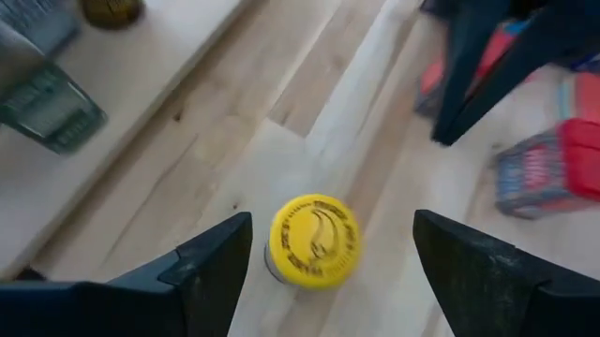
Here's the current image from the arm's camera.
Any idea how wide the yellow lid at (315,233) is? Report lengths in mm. 47 mm
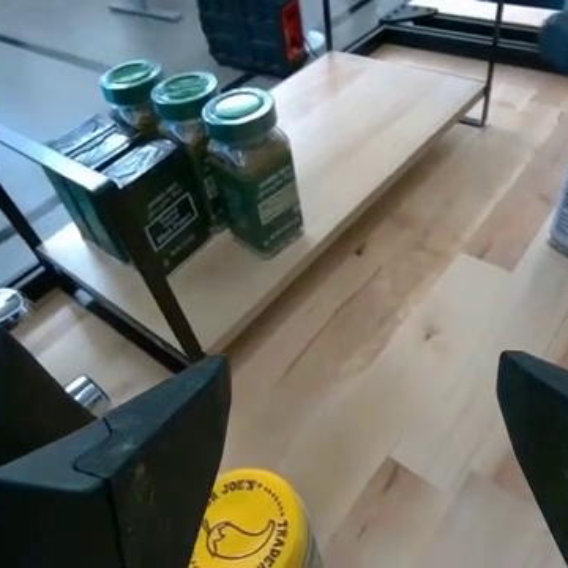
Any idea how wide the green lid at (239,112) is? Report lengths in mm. 42 mm
